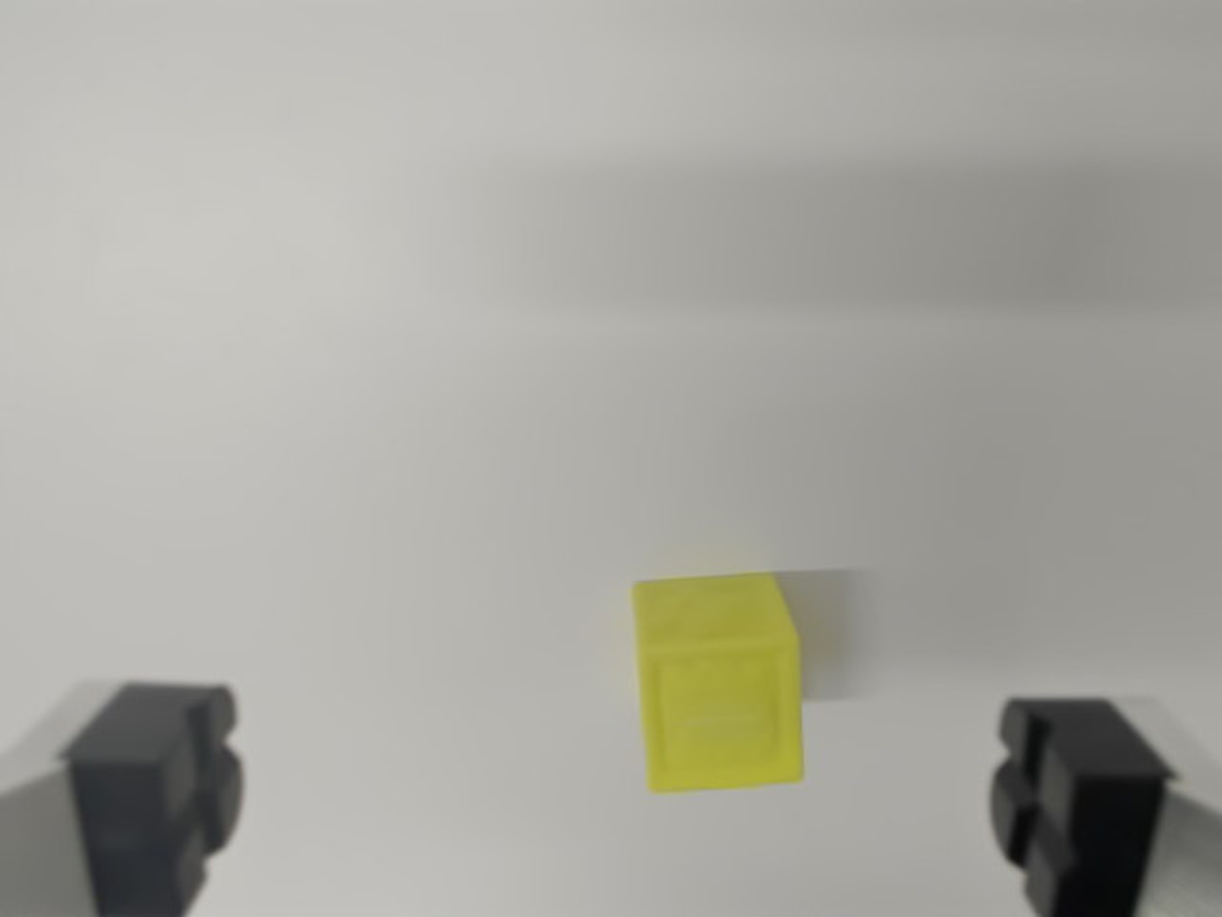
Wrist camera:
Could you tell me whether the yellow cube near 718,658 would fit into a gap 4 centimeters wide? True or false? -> False.
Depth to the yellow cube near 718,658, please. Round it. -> 32 centimeters.
